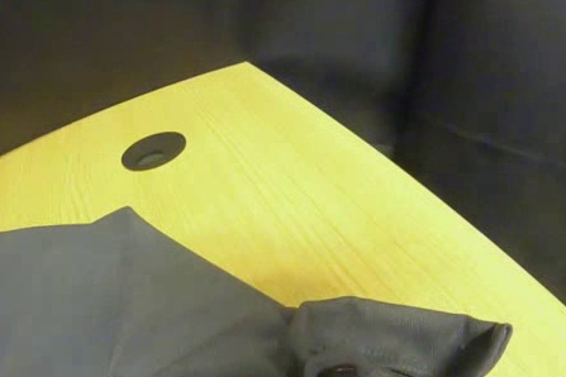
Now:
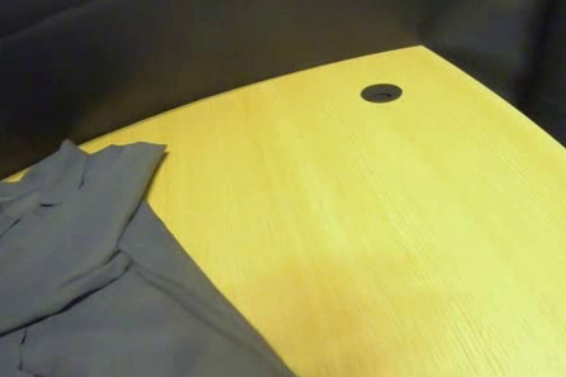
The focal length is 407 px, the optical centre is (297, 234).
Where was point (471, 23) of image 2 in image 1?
[316, 19]
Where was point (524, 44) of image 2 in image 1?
[398, 41]
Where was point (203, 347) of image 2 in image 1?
out of view
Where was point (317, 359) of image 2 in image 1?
out of view
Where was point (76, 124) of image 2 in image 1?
out of view
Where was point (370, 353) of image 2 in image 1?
out of view
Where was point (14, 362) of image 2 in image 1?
out of view
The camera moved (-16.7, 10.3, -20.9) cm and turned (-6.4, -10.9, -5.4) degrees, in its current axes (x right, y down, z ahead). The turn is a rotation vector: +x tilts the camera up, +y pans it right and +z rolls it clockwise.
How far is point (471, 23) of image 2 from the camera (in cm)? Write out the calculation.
Same point in image 1: (316, 19)
Lens distortion: too large to triangulate
Depth ≈ 53.2 cm
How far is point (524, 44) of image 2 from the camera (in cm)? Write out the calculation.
Same point in image 1: (398, 41)
Lens distortion: too large to triangulate
Depth ≈ 53.7 cm
